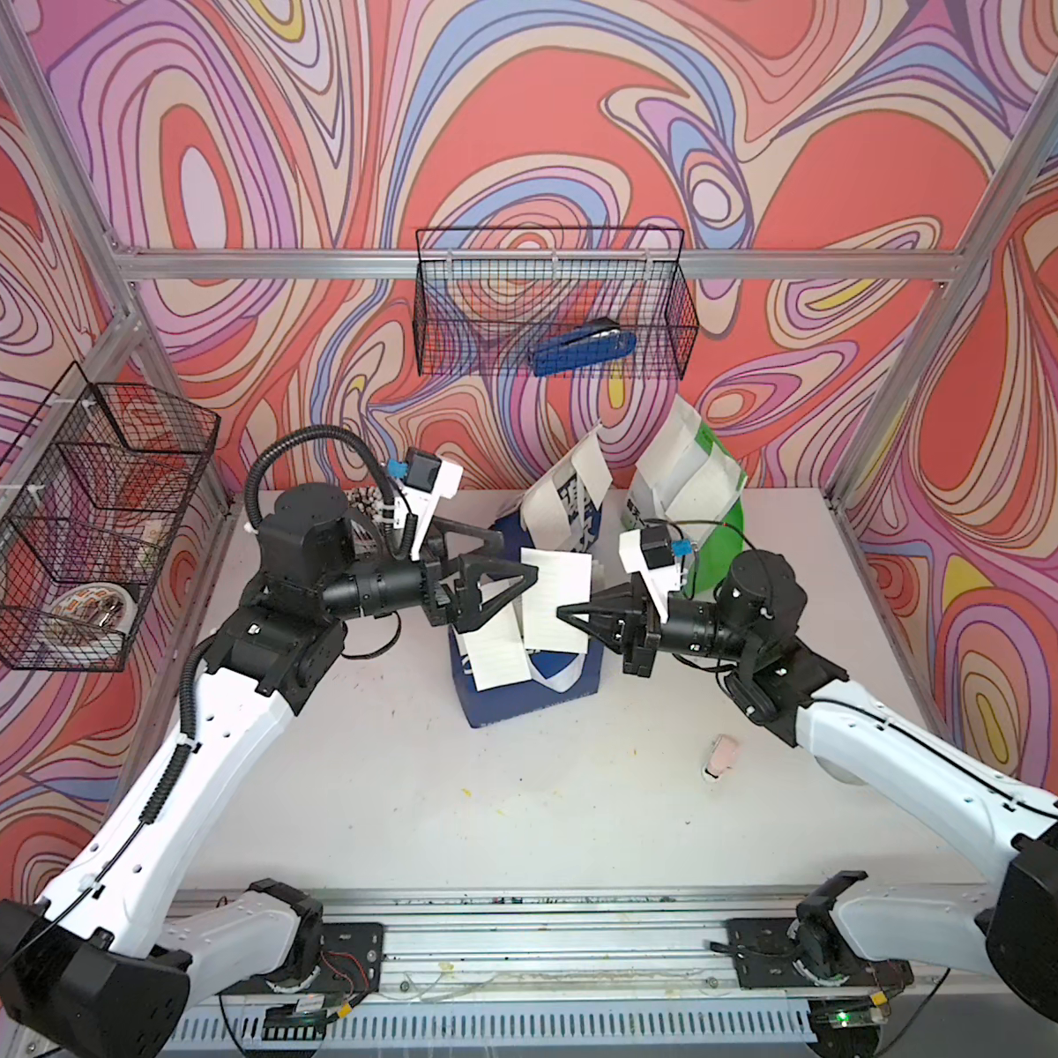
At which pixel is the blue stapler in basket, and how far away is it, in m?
(602, 338), 0.902 m
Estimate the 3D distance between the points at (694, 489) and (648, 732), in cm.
36.1
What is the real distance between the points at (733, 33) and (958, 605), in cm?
80.9
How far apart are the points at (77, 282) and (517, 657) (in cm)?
76.0
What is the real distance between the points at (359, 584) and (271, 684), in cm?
11.6
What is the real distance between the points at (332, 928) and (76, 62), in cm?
104.2
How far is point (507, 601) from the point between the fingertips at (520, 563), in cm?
6.3
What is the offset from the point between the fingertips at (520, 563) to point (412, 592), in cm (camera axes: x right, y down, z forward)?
-9.6, 2.4, -4.8
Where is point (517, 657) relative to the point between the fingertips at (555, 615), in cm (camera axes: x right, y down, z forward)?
-3.8, 6.2, 12.2
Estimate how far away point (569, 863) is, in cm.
82.1
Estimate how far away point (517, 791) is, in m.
0.877
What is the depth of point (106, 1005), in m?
0.363
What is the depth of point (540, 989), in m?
0.739
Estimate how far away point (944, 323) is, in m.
0.961
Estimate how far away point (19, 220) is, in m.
0.752
